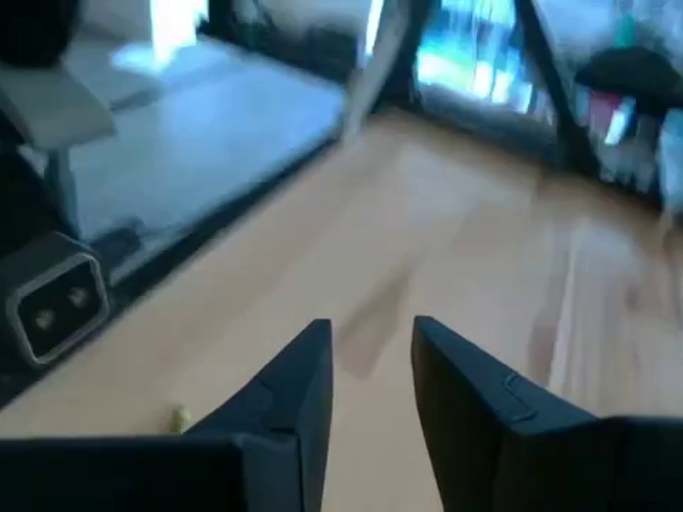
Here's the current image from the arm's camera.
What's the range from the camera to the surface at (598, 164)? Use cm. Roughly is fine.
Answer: 48
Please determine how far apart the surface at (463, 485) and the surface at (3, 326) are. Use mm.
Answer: 220
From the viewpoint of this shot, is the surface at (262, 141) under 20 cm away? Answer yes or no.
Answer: no
